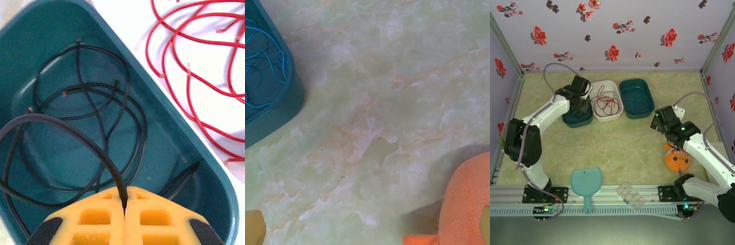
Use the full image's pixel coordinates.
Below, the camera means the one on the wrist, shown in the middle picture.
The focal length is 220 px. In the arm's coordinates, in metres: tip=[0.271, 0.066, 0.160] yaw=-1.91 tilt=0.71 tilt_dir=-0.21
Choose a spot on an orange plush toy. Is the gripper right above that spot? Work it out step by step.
Orange plush toy: pixel (478, 200)
Spot straight below the gripper: (387, 203)
Offset right in the image ≈ 0.077 m
Offset up in the image ≈ 0.003 m
Image right, in the arm's axes = (cos(yaw), sin(yaw)) = (cos(-1.91), sin(-1.91)) = (-0.333, -0.943)
Image up, in the arm's axes = (-sin(yaw), cos(yaw)) = (0.943, -0.333)
Move = offset right × image right + offset up × image up = 0.077 × (-0.333, -0.943) + 0.003 × (0.943, -0.333) = (-0.023, -0.074) m
New position = tip + move = (0.271, 0.066) + (-0.023, -0.074) = (0.248, -0.008) m
Distance to move = √((-0.023)² + (-0.074)²) = 0.077 m
Lined up (within 0.02 m)? 0.077 ≥ 0.02, so no
